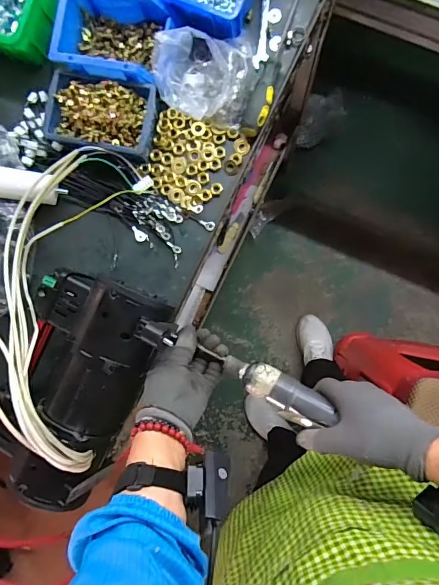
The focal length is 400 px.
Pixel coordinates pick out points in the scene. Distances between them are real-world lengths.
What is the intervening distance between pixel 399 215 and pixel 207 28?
0.999 metres

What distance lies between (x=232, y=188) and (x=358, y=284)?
80.5 cm

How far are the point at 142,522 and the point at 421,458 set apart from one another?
26.0 centimetres

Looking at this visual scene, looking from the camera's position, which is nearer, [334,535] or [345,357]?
[334,535]

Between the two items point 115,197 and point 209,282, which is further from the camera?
point 209,282

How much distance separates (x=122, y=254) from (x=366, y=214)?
1.021 metres

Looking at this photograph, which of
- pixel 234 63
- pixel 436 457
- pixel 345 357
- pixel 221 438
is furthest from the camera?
pixel 221 438

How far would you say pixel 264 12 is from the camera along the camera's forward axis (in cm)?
54.9

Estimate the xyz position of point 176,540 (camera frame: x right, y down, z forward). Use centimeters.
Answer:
(-3.6, 20.6, 32.9)

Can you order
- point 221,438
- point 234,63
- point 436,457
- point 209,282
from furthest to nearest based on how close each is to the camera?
point 221,438 > point 209,282 > point 234,63 > point 436,457

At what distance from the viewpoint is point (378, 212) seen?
133.4cm

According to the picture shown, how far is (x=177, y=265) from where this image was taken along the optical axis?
0.557 metres

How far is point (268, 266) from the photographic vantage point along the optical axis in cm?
126.1

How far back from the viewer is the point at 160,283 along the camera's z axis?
0.557m

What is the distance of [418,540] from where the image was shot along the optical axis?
1.237 ft

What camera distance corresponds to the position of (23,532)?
102.9 cm

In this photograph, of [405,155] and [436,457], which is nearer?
[436,457]

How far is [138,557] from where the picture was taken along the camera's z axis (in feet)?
0.973

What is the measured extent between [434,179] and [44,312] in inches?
48.67

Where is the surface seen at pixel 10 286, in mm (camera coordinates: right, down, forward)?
(-265, -8, 501)

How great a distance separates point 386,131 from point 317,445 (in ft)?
3.760

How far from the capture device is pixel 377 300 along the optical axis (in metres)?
1.227

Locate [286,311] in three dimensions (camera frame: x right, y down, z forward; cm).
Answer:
(21.4, 6.2, 125.8)
